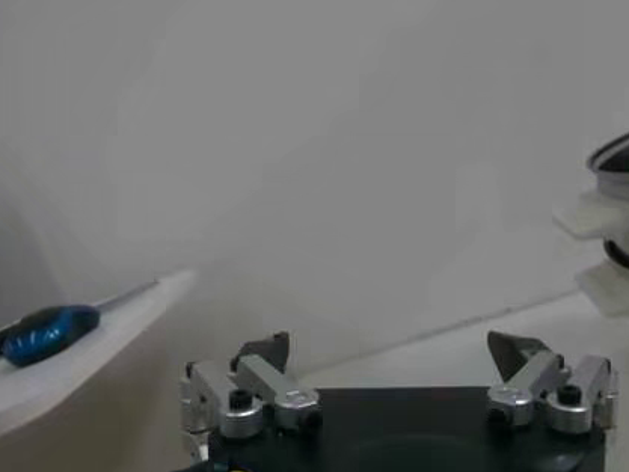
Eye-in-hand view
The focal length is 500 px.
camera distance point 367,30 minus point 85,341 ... 0.18 meters
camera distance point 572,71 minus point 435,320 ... -0.10 meters
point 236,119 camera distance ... 0.68 meters
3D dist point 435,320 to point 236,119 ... 0.39 meters
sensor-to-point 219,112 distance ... 0.69 meters
